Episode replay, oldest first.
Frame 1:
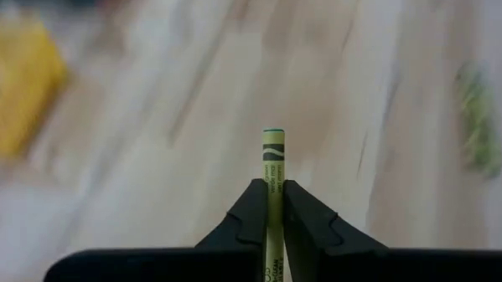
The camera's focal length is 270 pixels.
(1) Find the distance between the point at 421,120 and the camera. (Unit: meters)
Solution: The camera is separated from the point at 421,120 by 0.223 m.
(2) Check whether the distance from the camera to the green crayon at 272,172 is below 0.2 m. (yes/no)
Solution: Yes.
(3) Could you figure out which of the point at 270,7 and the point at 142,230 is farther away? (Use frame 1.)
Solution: Of the pair the point at 270,7 and the point at 142,230, the one farther out is the point at 270,7.
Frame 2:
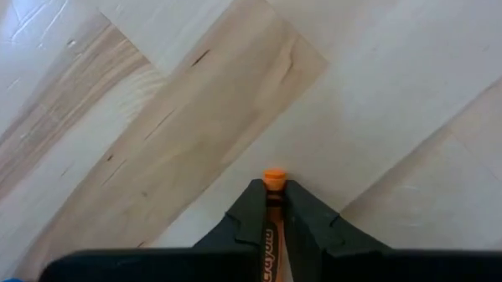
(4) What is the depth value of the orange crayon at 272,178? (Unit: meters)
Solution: From the lens, the orange crayon at 272,178 is about 0.101 m away.
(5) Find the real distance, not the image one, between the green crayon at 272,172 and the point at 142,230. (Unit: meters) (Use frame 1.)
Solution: The straight-line distance between the green crayon at 272,172 and the point at 142,230 is 0.167 m.
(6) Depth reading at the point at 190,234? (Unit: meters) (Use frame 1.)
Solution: The depth at the point at 190,234 is 0.213 m.
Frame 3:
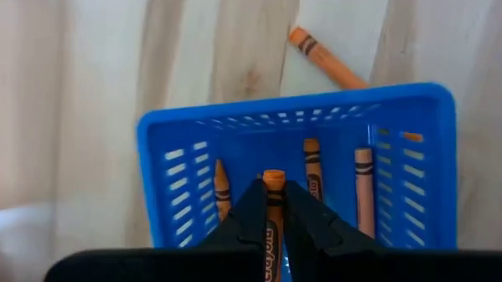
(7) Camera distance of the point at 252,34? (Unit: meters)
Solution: The point at 252,34 sits 0.152 m from the camera.
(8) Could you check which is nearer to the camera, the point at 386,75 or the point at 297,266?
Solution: Comparing the point at 386,75 with the point at 297,266, the nearer to the camera is the point at 297,266.
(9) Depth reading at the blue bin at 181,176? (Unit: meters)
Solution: The blue bin at 181,176 has a depth from the camera of 0.127 m.
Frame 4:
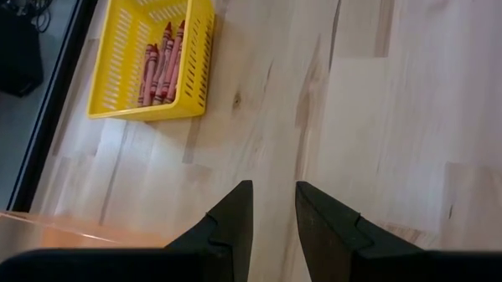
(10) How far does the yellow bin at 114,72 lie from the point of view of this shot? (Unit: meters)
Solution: From where the picture was taken, the yellow bin at 114,72 is about 0.288 m away.
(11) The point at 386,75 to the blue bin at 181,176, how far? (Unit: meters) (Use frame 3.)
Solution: The distance of the point at 386,75 from the blue bin at 181,176 is about 0.118 m.
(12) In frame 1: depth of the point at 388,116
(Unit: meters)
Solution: The camera is separated from the point at 388,116 by 0.229 m.
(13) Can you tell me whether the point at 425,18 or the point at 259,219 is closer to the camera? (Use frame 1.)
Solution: Of the two, the point at 425,18 and the point at 259,219, the one nearest the camera is the point at 259,219.
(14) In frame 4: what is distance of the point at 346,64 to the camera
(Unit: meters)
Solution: The point at 346,64 sits 0.229 m from the camera.
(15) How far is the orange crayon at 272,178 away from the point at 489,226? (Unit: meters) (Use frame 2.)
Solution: The distance from the orange crayon at 272,178 to the point at 489,226 is 0.078 m.
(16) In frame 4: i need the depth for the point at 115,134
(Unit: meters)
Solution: The camera is separated from the point at 115,134 by 0.323 m.
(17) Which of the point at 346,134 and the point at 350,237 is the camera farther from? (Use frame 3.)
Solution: Depth comparison of the point at 346,134 and the point at 350,237: the farther is the point at 346,134.
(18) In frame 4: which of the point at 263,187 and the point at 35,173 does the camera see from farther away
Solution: Of the point at 263,187 and the point at 35,173, the more remote from the camera is the point at 35,173.
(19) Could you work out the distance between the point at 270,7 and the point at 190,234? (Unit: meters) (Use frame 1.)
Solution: The distance separating the point at 270,7 and the point at 190,234 is roughly 0.259 m.
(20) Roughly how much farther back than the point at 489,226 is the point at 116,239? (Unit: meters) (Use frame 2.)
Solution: The point at 116,239 sits deeper in the scene than the point at 489,226, by 0.028 m.
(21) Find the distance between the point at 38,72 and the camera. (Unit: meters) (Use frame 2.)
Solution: Along the camera's viewing axis, the point at 38,72 is 0.116 m out.
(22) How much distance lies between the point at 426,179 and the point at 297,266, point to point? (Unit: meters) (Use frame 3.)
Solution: The point at 426,179 and the point at 297,266 sit about 0.061 m from each other.
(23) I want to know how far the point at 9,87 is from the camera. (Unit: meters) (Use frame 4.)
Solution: The camera is separated from the point at 9,87 by 1.968 m.
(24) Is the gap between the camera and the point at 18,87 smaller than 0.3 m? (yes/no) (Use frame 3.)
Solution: Yes.
